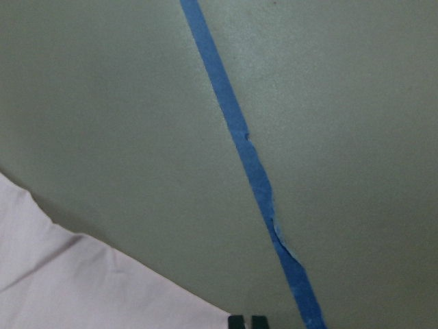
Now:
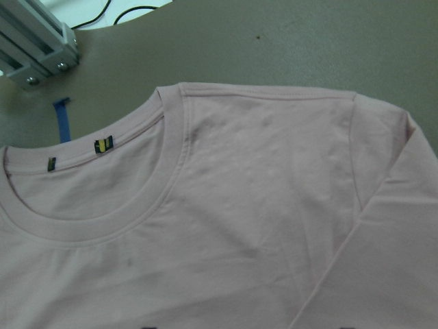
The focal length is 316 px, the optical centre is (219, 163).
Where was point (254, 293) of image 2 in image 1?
out of view
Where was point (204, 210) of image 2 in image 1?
out of view
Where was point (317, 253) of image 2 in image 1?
out of view
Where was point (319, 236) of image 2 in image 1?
out of view
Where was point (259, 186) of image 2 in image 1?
out of view
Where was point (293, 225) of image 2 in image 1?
out of view
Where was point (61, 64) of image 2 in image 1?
out of view
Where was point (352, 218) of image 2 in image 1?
out of view
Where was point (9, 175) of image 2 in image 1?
out of view
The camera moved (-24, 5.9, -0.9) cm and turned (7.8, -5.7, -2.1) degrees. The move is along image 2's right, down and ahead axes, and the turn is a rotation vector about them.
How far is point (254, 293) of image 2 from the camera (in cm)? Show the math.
Match in image 1: out of view, so can't triangulate
Estimated depth ≈ 20.1 cm
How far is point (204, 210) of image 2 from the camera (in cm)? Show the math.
Match in image 1: out of view, so can't triangulate
Estimated depth ≈ 22.6 cm
